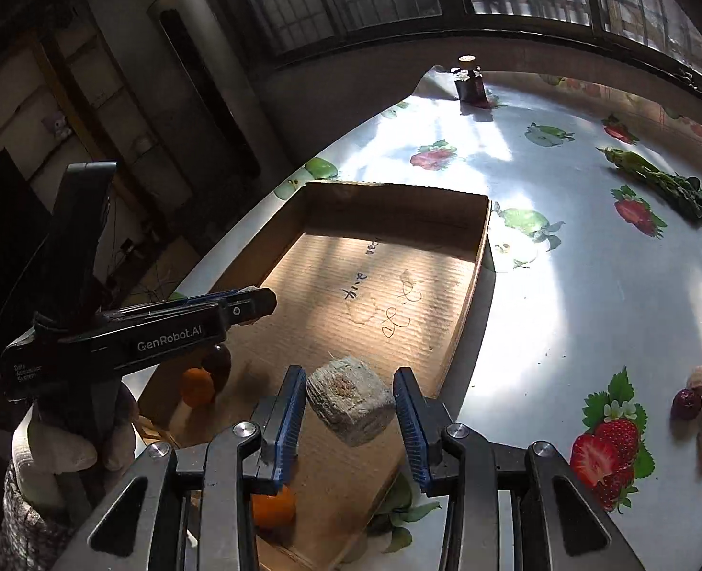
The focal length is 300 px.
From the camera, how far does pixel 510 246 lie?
0.23 metres

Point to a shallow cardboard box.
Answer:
(472, 283)

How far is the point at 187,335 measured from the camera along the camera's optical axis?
0.386ft

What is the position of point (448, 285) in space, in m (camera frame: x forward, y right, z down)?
(0.221, 0.076, -0.001)

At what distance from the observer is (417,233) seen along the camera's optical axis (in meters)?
0.26

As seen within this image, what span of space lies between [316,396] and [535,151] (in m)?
0.39

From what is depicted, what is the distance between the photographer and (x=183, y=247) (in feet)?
4.99

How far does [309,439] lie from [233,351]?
11.1cm

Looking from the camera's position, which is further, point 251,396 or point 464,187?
point 464,187

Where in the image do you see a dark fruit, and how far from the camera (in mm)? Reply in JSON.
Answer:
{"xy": [218, 360], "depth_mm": 223}

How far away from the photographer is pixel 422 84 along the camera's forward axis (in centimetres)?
49.8

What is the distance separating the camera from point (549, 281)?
19.4cm

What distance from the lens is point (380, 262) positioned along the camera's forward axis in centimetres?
25.5

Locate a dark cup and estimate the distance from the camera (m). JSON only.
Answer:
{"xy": [469, 87], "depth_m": 0.435}

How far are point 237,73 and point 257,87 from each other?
0.21 m

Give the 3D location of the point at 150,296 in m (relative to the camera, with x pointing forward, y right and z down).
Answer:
(1.401, -1.150, 0.049)

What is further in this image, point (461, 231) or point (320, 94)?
point (320, 94)

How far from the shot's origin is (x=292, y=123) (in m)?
1.73

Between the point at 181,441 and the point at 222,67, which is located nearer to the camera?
the point at 181,441

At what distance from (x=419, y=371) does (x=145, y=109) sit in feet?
6.54
